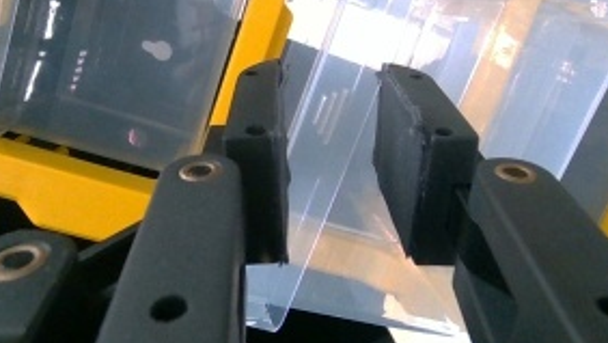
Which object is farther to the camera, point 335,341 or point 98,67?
point 335,341

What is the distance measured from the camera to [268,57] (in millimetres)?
170

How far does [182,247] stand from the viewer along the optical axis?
6.4 cm

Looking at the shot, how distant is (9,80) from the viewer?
0.16 m

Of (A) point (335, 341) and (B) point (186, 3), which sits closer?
(B) point (186, 3)

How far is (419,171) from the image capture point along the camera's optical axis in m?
0.09

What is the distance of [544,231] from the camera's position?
0.07 m

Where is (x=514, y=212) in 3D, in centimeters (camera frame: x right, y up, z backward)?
(3.2, -0.6, -7.1)

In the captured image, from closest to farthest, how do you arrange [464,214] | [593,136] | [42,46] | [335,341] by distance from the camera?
[464,214] → [42,46] → [593,136] → [335,341]

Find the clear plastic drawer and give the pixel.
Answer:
(494, 24)

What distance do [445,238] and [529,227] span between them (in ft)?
0.08

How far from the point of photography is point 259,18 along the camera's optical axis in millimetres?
163

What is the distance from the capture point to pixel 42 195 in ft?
0.54

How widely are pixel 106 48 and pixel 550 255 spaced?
0.515 feet

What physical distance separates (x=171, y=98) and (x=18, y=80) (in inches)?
2.06

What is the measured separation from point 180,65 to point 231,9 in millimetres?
28

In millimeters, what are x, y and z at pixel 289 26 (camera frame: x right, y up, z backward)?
(-5, 54, -171)

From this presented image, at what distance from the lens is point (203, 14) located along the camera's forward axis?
0.17 m
